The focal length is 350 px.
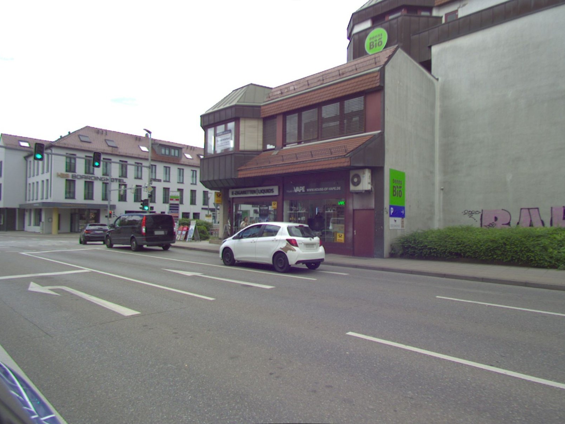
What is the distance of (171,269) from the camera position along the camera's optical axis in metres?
11.6

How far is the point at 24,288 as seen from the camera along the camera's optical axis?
8.17m

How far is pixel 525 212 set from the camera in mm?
15662

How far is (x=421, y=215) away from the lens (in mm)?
16956

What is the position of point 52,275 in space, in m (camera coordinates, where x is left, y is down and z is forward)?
(6.46, 1.74, 10.24)

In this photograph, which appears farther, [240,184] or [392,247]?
[240,184]

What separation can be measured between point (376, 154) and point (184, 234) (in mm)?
16095

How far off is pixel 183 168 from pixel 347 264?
158 ft

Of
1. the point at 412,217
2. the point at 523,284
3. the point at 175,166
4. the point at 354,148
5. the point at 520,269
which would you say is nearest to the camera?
the point at 523,284

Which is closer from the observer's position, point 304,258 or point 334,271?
point 304,258

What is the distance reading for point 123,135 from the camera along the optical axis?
181 ft

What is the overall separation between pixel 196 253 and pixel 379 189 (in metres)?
9.88

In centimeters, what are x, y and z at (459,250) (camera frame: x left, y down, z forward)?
(-643, 136, 1247)

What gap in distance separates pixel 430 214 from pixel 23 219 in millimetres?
61178

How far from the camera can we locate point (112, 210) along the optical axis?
47526mm

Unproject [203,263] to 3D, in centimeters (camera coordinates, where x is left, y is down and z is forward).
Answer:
(307, 195, 1391)

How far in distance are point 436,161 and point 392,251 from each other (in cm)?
671

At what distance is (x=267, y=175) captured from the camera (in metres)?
17.3

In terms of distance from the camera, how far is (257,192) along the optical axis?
1912 cm

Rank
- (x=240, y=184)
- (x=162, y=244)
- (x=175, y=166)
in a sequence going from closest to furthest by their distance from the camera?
(x=162, y=244) < (x=240, y=184) < (x=175, y=166)

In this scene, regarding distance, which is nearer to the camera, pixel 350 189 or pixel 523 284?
pixel 523 284

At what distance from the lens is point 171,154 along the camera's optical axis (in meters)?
56.5

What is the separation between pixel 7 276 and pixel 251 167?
425 inches
